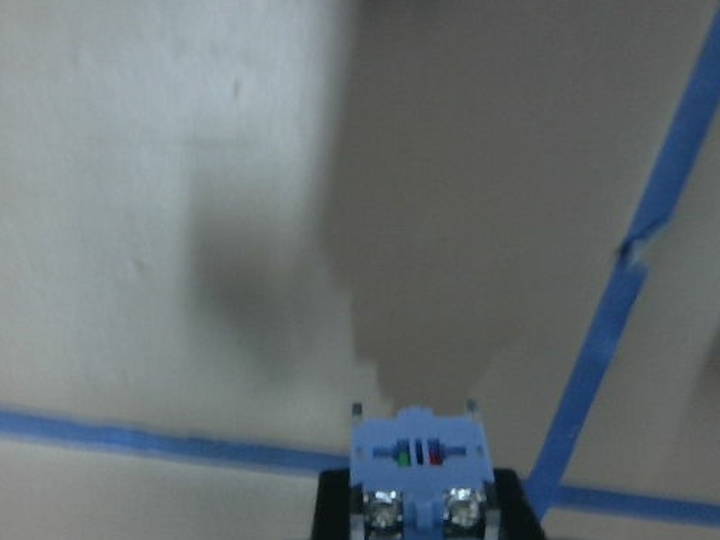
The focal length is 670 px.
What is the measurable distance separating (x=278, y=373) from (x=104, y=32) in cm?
11.3

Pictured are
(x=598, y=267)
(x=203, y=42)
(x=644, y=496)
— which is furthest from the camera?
(x=644, y=496)

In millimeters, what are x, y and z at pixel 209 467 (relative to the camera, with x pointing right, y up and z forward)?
(-52, -68, 230)

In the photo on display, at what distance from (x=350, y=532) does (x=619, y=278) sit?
12.5 cm

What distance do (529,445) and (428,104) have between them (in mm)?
123

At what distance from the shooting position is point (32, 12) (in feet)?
0.57

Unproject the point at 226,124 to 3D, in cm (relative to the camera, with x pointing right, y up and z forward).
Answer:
(-3.8, 4.1, 18.8)

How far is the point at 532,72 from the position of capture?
0.19 m

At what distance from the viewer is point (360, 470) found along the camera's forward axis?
0.14 m

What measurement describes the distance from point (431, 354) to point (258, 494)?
8.0 cm

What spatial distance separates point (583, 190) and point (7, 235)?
6.76 inches

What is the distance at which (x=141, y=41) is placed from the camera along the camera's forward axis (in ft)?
0.59

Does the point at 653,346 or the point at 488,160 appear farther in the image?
the point at 653,346

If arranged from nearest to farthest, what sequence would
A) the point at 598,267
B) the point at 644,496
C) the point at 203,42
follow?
the point at 203,42, the point at 598,267, the point at 644,496

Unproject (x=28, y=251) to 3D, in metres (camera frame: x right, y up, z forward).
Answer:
(-0.099, 0.006, 0.200)

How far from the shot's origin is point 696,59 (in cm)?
18.6

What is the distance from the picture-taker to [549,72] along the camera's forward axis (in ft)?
0.61

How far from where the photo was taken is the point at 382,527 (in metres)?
0.13

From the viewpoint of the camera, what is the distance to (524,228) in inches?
7.97

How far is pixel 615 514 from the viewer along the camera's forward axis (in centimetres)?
24.4

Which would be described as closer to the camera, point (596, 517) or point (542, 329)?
point (542, 329)

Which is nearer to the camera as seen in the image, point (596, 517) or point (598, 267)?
point (598, 267)

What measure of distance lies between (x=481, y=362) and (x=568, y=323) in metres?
0.03
